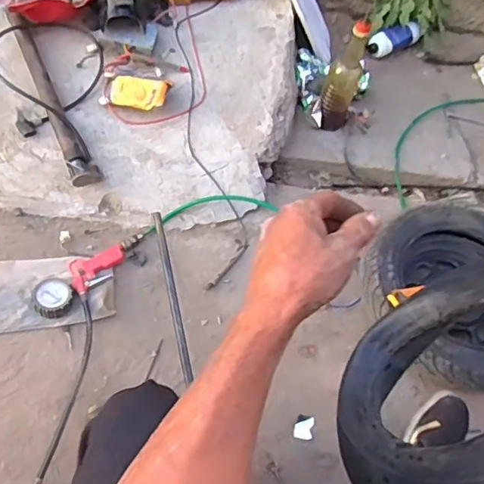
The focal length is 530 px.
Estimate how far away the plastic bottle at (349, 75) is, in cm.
119.2
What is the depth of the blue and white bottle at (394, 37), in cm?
148.4
